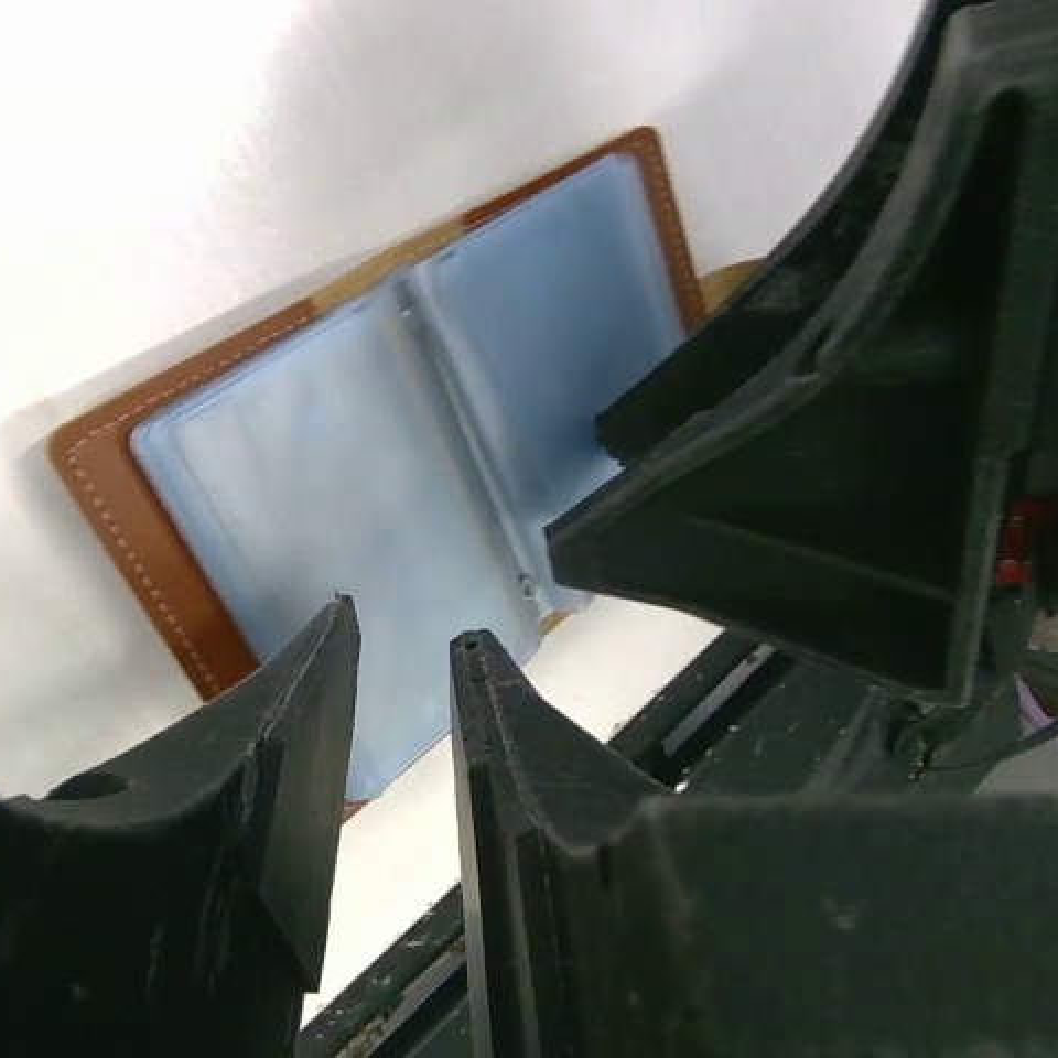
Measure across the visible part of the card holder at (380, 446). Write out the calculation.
Actual size ≈ 10.2 cm
Edges: (343, 278), (539, 643)
Size in the image = √((539 - 343)² + (643 - 278)²) = 414 px
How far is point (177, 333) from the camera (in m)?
0.167
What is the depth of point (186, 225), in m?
0.163
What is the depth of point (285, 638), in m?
0.183
